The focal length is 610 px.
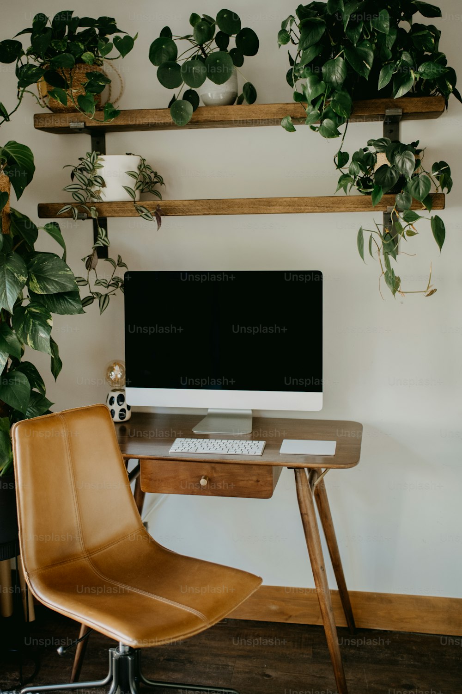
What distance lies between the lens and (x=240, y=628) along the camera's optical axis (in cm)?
235

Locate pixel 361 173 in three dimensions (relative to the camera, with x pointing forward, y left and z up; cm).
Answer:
(211, -45, 60)

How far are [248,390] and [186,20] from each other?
140 centimetres

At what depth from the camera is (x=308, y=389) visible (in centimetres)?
206

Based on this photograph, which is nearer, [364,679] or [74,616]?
[74,616]

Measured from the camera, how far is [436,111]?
2.00m

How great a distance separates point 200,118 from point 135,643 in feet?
5.33

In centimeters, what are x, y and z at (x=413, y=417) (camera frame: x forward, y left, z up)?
(228, -69, -26)

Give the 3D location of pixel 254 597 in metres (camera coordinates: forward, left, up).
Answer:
(2.42, -0.09, -1.00)

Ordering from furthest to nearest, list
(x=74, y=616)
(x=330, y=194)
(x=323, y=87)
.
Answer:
(x=330, y=194) > (x=323, y=87) > (x=74, y=616)

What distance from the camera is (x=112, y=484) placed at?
1.83 m

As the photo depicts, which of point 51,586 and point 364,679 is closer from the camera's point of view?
point 51,586

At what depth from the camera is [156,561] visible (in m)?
1.78

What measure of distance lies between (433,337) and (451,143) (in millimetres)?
689

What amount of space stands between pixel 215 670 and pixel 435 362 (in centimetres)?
134

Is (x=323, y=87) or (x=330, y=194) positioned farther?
(x=330, y=194)

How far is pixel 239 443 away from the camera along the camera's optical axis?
194 centimetres

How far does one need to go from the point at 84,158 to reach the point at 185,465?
1236 millimetres

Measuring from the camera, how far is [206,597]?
1562 millimetres

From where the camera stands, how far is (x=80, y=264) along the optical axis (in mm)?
2441

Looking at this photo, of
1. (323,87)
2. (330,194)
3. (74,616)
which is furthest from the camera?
(330,194)

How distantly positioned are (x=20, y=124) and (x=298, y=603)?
2190 millimetres

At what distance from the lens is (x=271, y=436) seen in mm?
2064
